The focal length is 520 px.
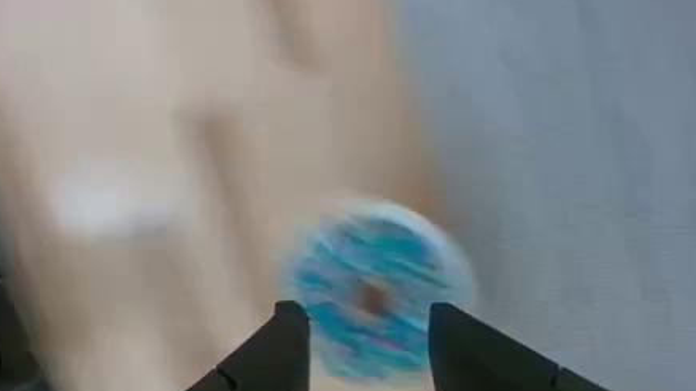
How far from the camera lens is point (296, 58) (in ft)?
0.450

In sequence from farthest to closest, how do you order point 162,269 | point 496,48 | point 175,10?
point 162,269 > point 175,10 > point 496,48

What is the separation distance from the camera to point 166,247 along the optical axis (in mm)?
163

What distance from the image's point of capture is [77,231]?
173mm

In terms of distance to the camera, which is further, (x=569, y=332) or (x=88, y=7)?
(x=88, y=7)

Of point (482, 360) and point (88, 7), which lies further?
point (88, 7)

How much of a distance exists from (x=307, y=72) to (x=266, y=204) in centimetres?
3.9

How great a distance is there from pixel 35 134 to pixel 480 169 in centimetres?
14.5

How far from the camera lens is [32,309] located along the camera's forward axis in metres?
0.189

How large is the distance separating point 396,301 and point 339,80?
58 millimetres

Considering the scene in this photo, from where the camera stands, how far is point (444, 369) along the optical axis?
3.69 inches

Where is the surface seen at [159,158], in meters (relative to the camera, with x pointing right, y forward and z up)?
(-0.058, 0.157, 0.011)

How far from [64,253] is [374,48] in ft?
0.429

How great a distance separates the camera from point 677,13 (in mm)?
111

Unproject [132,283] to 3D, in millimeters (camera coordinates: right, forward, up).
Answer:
(-74, 171, -30)

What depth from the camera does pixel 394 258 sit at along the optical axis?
126mm

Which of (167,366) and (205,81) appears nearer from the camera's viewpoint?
(205,81)

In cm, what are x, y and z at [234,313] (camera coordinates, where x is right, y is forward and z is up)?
(-3.6, 16.0, -3.8)

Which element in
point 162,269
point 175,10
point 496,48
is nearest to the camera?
point 496,48

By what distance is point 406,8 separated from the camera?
0.415 feet

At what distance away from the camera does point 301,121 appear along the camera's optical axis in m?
0.140

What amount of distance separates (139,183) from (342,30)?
8.0 centimetres

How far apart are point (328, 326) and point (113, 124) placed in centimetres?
9.3
